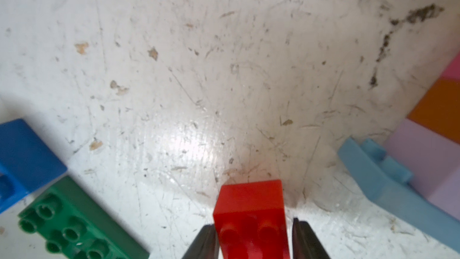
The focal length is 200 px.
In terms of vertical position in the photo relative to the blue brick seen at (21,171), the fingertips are further down.
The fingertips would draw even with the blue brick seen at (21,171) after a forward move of 7 mm.
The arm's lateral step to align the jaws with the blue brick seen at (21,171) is 103 mm to the left.
